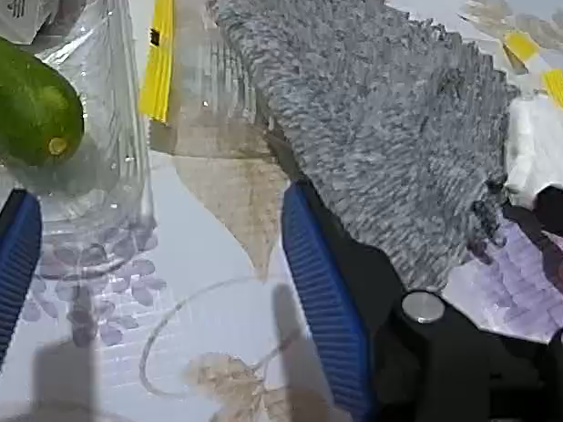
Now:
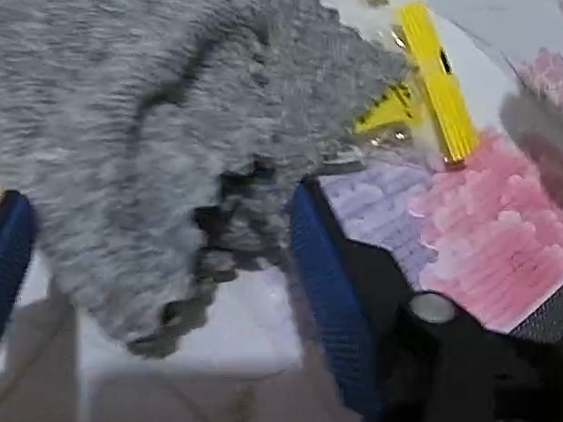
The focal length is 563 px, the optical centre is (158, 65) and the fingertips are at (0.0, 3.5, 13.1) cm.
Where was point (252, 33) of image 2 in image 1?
[454, 88]
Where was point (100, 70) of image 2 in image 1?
[375, 100]
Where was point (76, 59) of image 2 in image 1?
[351, 89]
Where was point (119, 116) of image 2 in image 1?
[413, 134]
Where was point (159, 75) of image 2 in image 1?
[425, 109]
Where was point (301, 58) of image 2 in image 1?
[483, 110]
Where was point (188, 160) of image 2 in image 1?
[462, 171]
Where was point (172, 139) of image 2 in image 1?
[445, 156]
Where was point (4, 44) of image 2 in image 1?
[305, 67]
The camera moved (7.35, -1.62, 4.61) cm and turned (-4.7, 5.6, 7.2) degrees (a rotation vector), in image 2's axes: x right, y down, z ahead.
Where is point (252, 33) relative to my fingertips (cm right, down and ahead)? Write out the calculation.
Same point in image 1: (454, 88)
Lens distortion: too large to triangulate
Depth by eye ≈ 18.8 cm
Right of the camera = (x - centre x) * depth / focal length = (252 - 158) * 18.8 / 563 = 3.1 cm
Down from the camera = (y - centre y) * depth / focal length = (33 - 65) * 18.8 / 563 = -1.1 cm
Offset = (right, down, depth) - fingertips = (3.1, -1.1, 18.8) - (0.0, 3.5, 13.1) = (3.1, -4.6, 5.7) cm
Between the fingers? no
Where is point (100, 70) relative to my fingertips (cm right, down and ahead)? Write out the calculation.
Same point in image 1: (375, 100)
Lens distortion: large, but it mostly cancels out here
Without the rotation = (375, 100) rotated by (4.7, -5.6, -7.2) degrees = (314, 30)
Shift in x = 314 - 100 = 214 px
Pixels from centre = 314 - 158 = 156 px
Depth = (focal length * move right - pixels from centre * move ahead) / shift = (563 * 7.35 - 156 * 4.61) / 214 = (4138.05 - 719.16) / 214 = 3418.89 / 214 = 16.0 cm
Right of the camera = (x - centre x) * depth / focal length = (100 - 158) * 16.0 / 563 = -1.6 cm
Down from the camera = (y - centre y) * depth / focal length = (70 - 65) * 16.0 / 563 = 0.1 cm
Offset = (right, down, depth) - fingertips = (-1.6, 0.1, 16.0) - (0.0, 3.5, 13.1) = (-1.6, -3.4, 2.9) cm
Between the fingers? no
